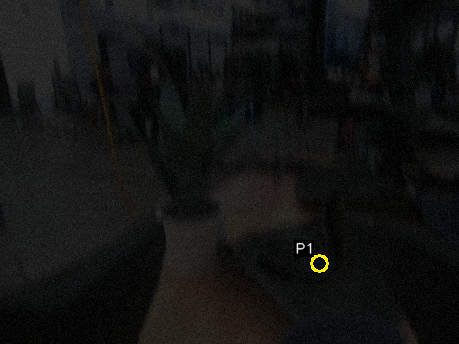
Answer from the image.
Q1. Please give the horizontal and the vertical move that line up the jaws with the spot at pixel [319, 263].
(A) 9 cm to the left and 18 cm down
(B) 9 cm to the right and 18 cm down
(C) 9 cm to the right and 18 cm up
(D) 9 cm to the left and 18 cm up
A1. B

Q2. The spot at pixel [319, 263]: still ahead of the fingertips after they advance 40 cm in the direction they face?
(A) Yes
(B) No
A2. B

